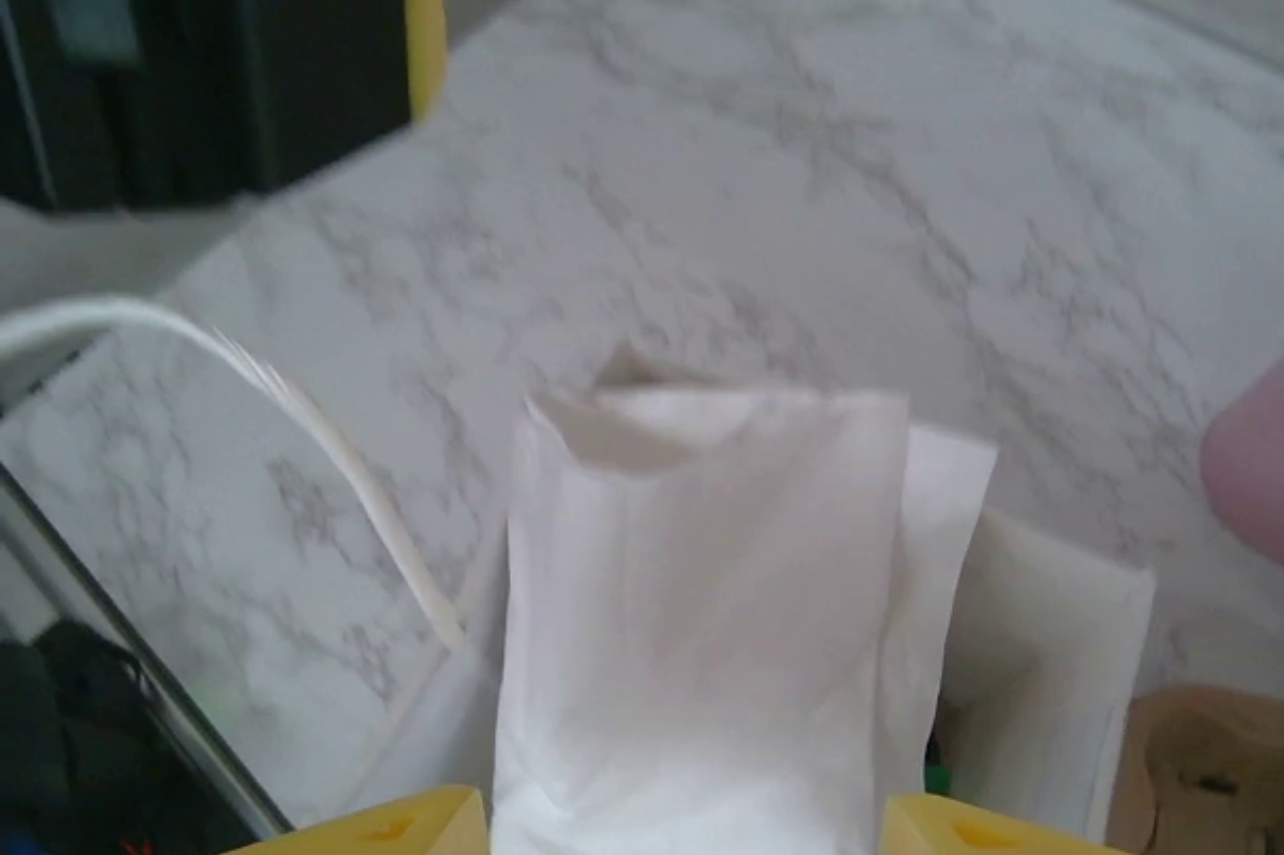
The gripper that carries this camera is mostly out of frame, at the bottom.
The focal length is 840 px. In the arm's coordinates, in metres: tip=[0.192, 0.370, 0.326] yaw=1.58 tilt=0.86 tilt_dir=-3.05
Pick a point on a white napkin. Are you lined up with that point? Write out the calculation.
White napkin: at (734, 560)
Spot straight below the gripper: (725, 844)
Offset right in the picture ≈ 0.004 m
Offset up in the picture ≈ 0.050 m
Picture right, in the arm's axes = (cos(yaw), sin(yaw)) = (cos(1.58), sin(1.58)) = (-0.009, 1.000)
Picture up, in the arm's axes = (-sin(yaw), cos(yaw)) = (-1.000, -0.009)
Move = offset right · picture right + offset up · picture up = 0.004 · (-0.009, 1.000) + 0.050 · (-1.000, -0.009) = (-0.050, 0.004) m
New position = tip + move = (0.192, 0.370) + (-0.050, 0.004) = (0.142, 0.374) m
Distance to move = √((-0.050)² + 0.004²) = 0.050 m
Lined up (within 0.02 m)? 0.050 ≥ 0.02, so no
